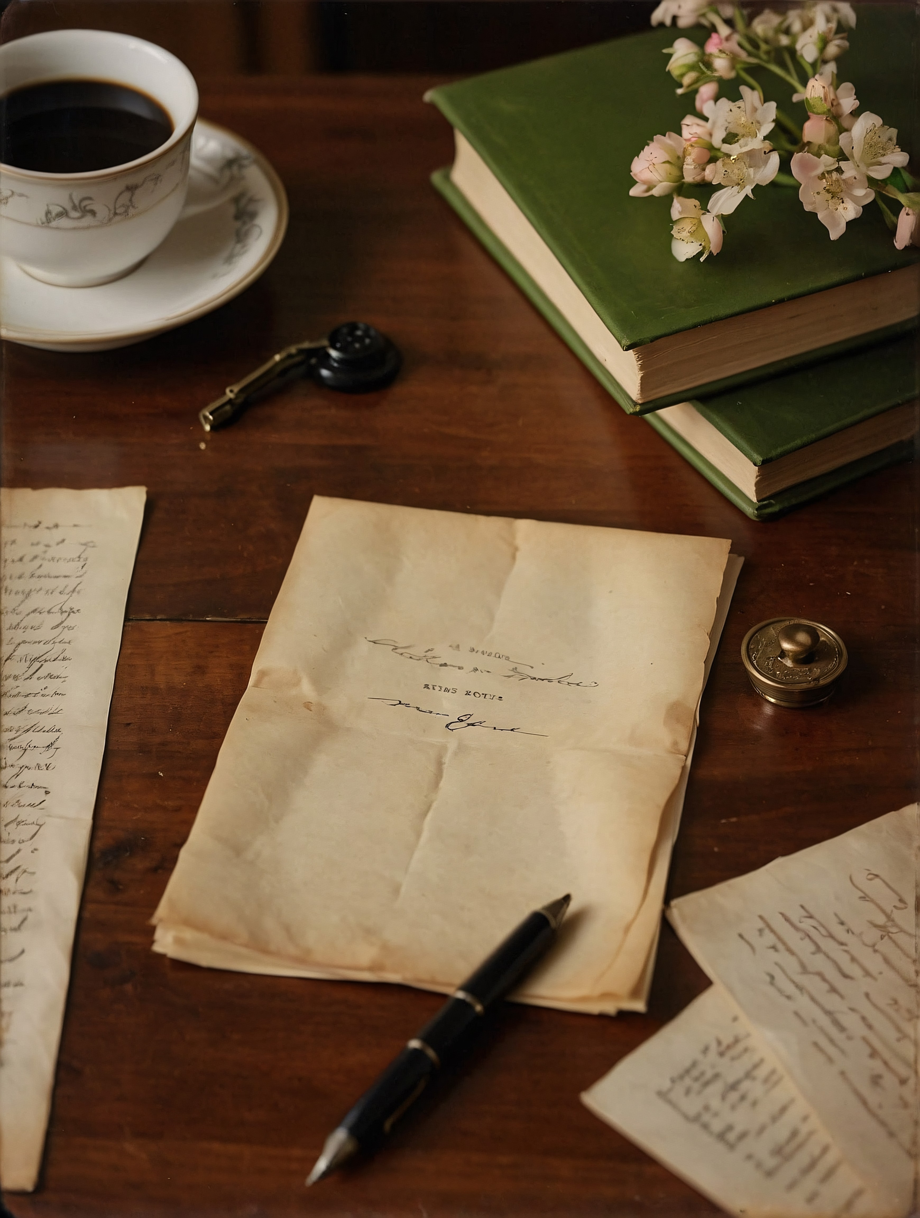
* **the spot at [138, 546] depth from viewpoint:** 0.705m
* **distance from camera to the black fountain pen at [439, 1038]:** 0.552m
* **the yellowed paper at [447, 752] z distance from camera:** 0.629m
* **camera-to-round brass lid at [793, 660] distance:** 0.643m
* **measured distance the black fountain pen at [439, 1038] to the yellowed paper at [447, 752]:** 0.114m
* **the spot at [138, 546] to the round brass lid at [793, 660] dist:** 0.263m
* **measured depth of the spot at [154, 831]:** 0.613m
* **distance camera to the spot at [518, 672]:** 0.653m
